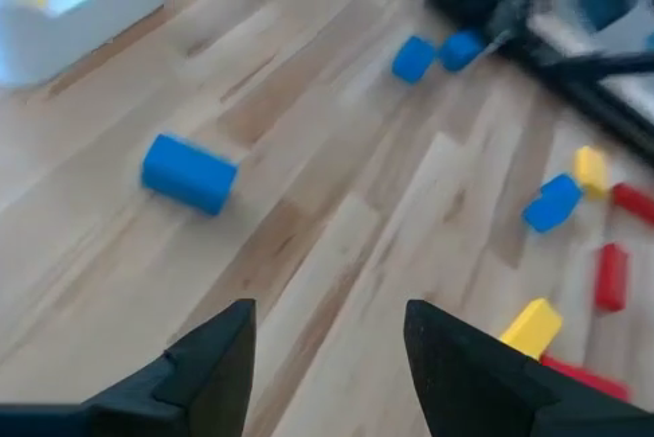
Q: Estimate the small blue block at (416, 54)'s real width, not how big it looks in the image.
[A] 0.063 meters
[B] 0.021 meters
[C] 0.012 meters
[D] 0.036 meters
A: [D] 0.036 meters
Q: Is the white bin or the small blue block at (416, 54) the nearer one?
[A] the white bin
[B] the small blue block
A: [A] the white bin
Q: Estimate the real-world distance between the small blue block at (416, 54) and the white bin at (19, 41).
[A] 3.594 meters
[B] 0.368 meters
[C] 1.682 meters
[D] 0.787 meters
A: [B] 0.368 meters
